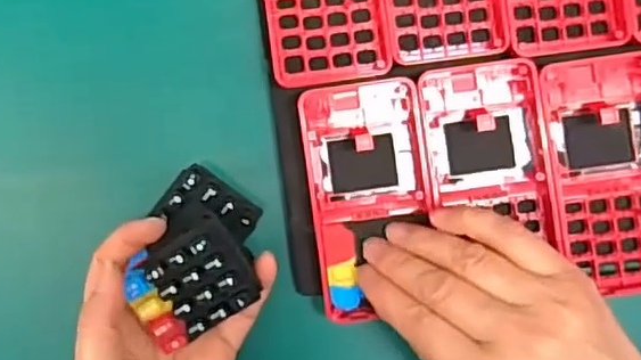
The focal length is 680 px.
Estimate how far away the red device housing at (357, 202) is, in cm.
35.9
